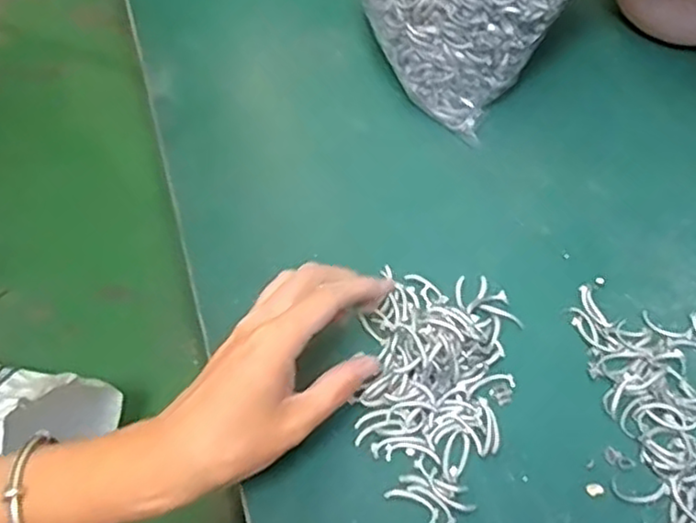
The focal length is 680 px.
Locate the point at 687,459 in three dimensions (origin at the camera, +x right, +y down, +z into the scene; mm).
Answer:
(183, 106, 358)

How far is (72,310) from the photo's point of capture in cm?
127.8

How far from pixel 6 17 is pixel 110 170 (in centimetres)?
56.6

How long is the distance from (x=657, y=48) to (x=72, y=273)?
111.1cm

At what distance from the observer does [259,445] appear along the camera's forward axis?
1.064ft

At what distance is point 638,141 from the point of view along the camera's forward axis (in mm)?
465

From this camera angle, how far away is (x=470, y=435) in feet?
1.23

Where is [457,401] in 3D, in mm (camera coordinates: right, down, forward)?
(62, 78, 382)

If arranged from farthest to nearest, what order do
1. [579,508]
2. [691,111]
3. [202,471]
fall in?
[691,111]
[579,508]
[202,471]

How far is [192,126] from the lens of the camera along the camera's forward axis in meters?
0.50

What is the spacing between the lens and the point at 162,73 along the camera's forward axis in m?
0.52

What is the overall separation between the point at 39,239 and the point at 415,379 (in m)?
1.12

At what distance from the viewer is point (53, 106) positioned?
4.794 ft

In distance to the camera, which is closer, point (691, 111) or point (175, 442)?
point (175, 442)

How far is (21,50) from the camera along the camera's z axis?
1563mm

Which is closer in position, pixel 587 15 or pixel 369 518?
pixel 369 518

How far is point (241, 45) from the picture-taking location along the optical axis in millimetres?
520

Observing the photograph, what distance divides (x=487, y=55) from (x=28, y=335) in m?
1.09

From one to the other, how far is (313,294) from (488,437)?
0.414ft

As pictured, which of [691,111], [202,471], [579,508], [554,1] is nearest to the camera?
[202,471]

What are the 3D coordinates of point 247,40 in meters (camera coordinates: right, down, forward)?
(-0.077, -0.170, 0.522)

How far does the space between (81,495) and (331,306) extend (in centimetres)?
14.2

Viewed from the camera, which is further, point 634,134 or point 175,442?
point 634,134
